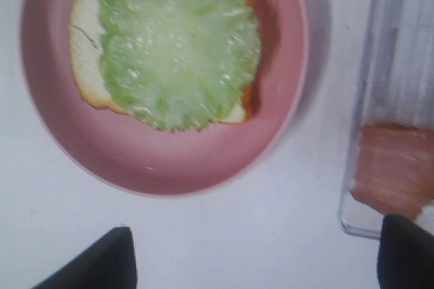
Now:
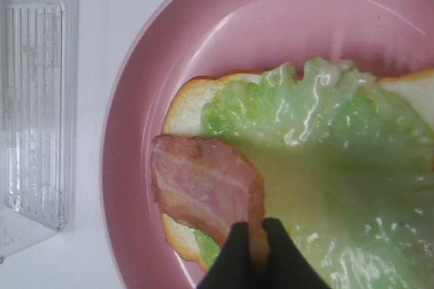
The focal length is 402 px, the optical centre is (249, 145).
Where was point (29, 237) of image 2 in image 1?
out of view
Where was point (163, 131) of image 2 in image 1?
[70, 16]
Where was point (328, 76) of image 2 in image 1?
out of view
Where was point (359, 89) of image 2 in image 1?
out of view
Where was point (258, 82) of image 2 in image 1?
out of view
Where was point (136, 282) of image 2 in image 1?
[65, 132]
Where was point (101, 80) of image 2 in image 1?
out of view
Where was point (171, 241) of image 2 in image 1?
[89, 97]
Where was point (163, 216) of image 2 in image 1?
[80, 79]
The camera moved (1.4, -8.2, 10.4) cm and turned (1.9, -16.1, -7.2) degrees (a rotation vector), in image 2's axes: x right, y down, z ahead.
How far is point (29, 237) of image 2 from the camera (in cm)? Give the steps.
In image 1: out of view, so can't triangulate
Depth by eye: about 30.1 cm
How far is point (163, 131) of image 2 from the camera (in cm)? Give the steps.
In image 1: (70, 16)
Lens distortion: small
With the camera's turn undone = (70, 16) rotated by (-1.9, 16.1, 7.2) degrees = (209, 27)
Disparity in y = 27 - 131 = -104 px
Pixels from centre = 27 - 145 = -118 px
Depth = (focal length * move down - pixels from centre * move ahead) / disparity = (402 * (-8.2) - (-118) * 10.4) / (-104) = (-3296.4 - (-1227.2)) / (-104) = -2069.2 / (-104) = 19.9 cm
